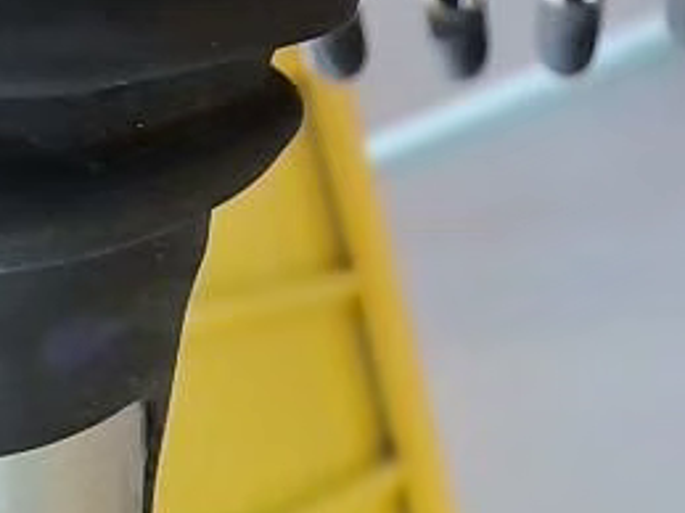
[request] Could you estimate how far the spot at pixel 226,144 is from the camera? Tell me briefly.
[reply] About 6.9 centimetres from the camera.
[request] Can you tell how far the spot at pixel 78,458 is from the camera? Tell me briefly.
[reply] 7.2 centimetres, roughly.
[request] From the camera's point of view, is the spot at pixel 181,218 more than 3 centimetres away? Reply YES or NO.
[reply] YES.
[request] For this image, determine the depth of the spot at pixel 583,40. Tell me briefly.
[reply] That's 18.7 centimetres.
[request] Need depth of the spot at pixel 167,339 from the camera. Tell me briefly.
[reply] Maybe 7.5 centimetres.
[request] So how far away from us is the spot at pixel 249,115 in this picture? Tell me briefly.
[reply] 7.1 centimetres or so.
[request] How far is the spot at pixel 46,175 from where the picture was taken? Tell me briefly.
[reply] Roughly 5.9 centimetres.
